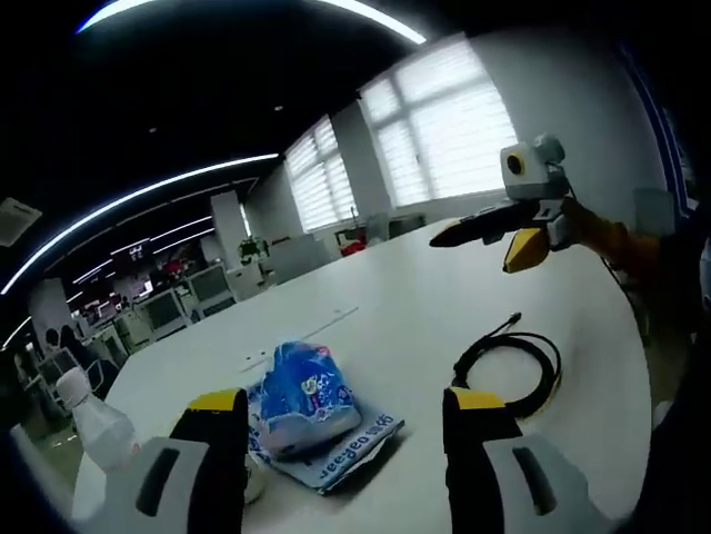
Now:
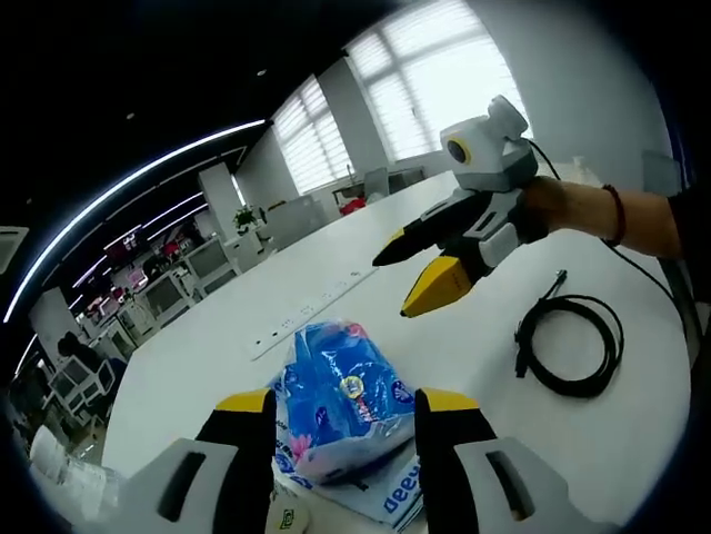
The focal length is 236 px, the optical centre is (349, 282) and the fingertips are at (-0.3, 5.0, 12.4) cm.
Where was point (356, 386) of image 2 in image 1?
[313, 386]
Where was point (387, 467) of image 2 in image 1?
[329, 452]
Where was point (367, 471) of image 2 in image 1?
[314, 453]
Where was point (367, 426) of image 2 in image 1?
[313, 412]
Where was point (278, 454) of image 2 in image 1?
[250, 438]
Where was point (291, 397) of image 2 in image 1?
[266, 395]
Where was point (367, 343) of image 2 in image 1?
[329, 360]
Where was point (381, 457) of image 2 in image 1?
[324, 442]
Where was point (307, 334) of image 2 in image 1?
[282, 347]
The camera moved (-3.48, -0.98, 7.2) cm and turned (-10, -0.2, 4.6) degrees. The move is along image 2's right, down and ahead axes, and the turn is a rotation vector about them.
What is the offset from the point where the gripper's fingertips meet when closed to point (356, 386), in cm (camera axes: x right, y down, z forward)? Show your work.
Match in image 1: (313, 386)
Lens distortion: too large to triangulate
Estimated depth ≈ 16.8 cm
Right of the camera ≈ 0.5 cm
Down from the camera ≈ 7.9 cm
From the fingertips = (right, down, depth) - fingertips = (0.5, 7.9, 16.8) - (-0.3, 5.0, 12.4) = (0.8, 2.9, 4.4) cm
If I closed now, would that point be between the fingertips? no
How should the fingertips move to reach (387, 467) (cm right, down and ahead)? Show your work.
Match in image 1: (329, 452)
Lens distortion: too large to triangulate
Estimated depth ≈ 13.1 cm
Right of the camera ≈ 2.7 cm
Down from the camera ≈ 13.4 cm
From the fingertips = (right, down, depth) - fingertips = (2.7, 13.4, 13.1) - (-0.3, 5.0, 12.4) = (3.0, 8.4, 0.7) cm
If I closed now, would that point be between the fingertips? no
